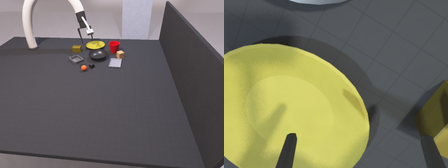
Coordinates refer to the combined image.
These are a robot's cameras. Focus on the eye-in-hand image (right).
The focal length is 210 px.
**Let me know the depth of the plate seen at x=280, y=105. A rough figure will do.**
21 centimeters or so.

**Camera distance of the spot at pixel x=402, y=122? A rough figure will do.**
I'd say 21 centimeters.

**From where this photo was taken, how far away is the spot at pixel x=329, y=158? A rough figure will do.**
I'd estimate 23 centimeters.

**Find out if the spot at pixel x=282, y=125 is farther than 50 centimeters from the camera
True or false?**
False

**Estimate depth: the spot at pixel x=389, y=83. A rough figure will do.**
19 centimeters from the camera.

